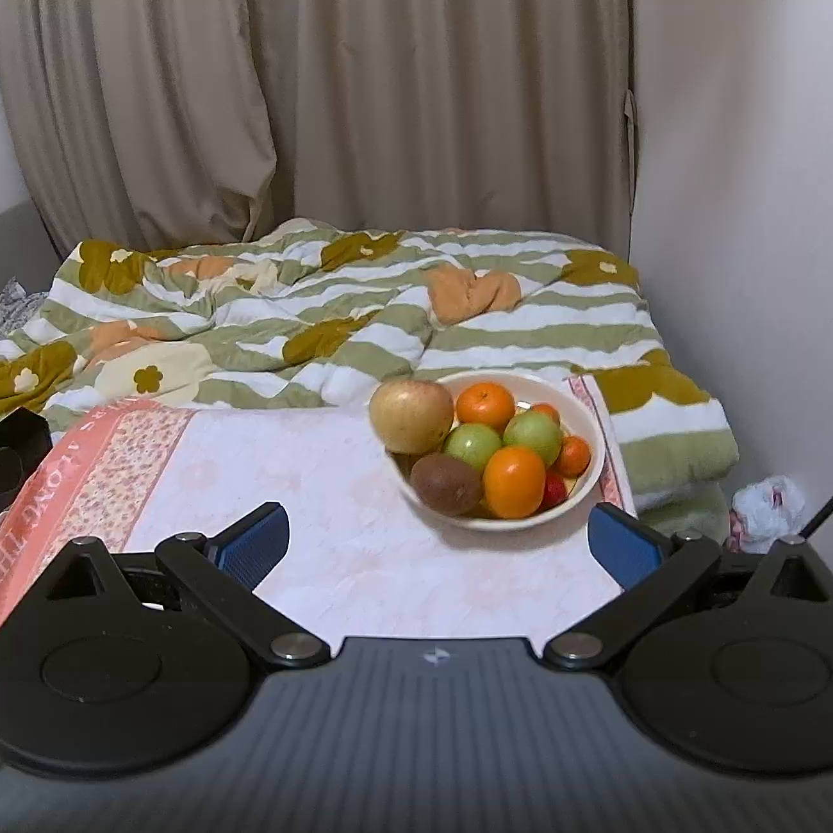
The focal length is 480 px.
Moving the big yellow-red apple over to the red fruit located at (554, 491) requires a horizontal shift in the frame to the right.
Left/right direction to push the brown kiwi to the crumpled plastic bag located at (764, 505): right.
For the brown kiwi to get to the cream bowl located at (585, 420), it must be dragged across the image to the right.
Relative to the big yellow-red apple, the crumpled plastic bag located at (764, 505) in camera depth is farther.
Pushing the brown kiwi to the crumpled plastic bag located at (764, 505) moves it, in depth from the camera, farther
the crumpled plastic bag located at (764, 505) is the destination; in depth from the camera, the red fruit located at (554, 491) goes farther
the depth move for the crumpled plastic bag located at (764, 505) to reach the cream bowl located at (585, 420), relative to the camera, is closer
